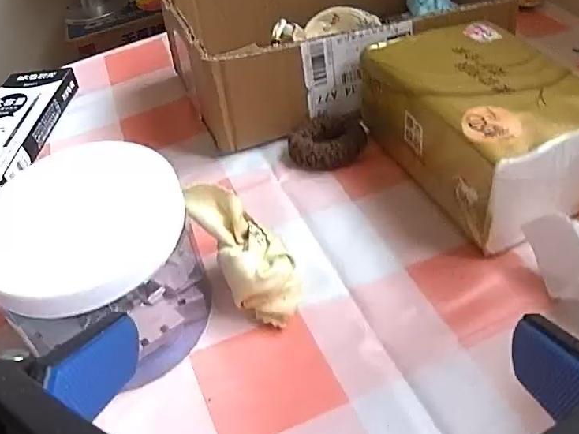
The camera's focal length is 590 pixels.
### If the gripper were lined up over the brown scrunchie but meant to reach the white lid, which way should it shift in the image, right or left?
left

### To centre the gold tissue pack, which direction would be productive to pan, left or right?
right

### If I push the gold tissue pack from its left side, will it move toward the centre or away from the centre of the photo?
away from the centre

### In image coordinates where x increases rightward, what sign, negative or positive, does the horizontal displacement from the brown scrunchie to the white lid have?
negative

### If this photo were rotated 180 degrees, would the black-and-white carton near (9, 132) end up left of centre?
no

